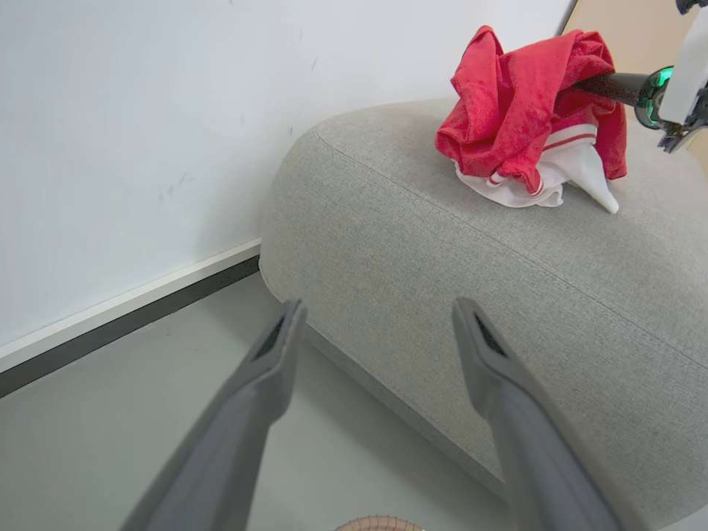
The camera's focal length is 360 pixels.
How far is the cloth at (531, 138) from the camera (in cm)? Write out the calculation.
Actual span ~ 13.2 cm
Edges: (529, 196), (536, 43)
Apparent span = sqrt((536 - 529)**2 + (196 - 43)**2) = 153 px
Depth = focal length * actual span / apparent span = 360 * 13.2 / 153 = 31.1 cm
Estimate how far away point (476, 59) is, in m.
0.317
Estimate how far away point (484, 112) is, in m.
0.304
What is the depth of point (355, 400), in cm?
52.4
